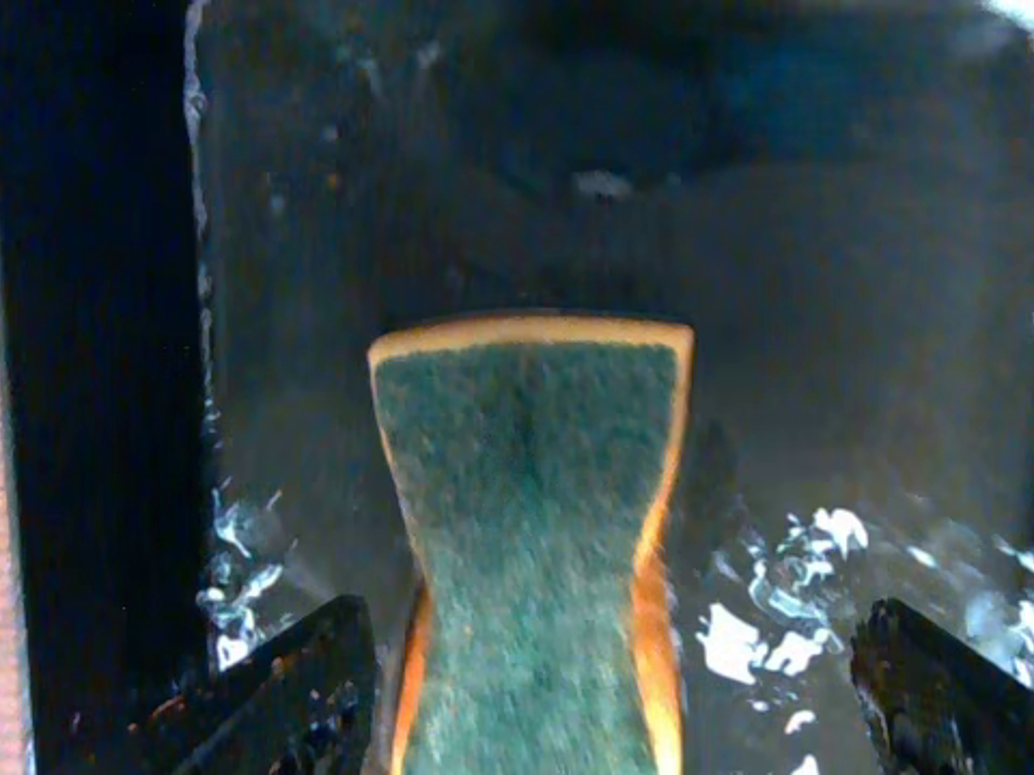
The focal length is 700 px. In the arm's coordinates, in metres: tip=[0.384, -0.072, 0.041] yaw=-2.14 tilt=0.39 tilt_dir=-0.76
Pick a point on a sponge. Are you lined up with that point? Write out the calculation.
Sponge: pixel (533, 401)
Spot straight below the gripper: (602, 584)
Gap right in the picture ~ -0.012 m
Gap up in the picture ~ 0.029 m
Picture right, in the arm's axes = (cos(yaw), sin(yaw)) = (cos(-2.14), sin(-2.14)) = (-0.539, -0.842)
Picture up, in the arm's axes = (-sin(yaw), cos(yaw)) = (0.842, -0.539)
Move = gap right * picture right + gap up * picture up = -0.012 * (-0.539, -0.842) + 0.029 * (0.842, -0.539) = (0.031, -0.006) m
Target = tip + move = (0.384, -0.072) + (0.031, -0.006) = (0.415, -0.078) m
Length of the move = sqrt(0.031**2 + (-0.006)**2) = 0.032 m
Lined up (within 0.02 m)? 0.032 >= 0.02, so no
